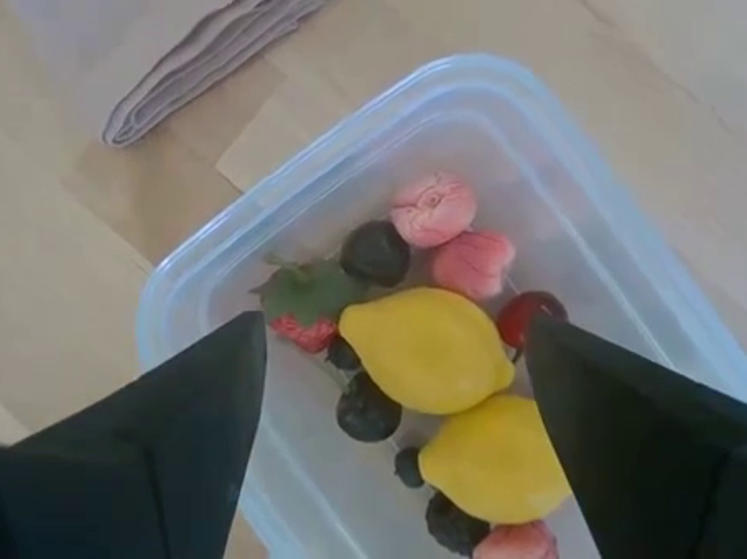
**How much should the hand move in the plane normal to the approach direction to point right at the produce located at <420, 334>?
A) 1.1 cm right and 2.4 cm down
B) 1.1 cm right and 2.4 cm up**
A

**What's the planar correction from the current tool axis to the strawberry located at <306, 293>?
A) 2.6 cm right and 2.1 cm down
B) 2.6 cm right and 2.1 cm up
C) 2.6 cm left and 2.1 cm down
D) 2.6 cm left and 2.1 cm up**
C

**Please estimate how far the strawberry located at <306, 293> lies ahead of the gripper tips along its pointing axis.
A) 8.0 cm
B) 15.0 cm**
A

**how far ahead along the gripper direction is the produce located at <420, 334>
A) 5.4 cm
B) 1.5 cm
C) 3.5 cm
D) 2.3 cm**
A

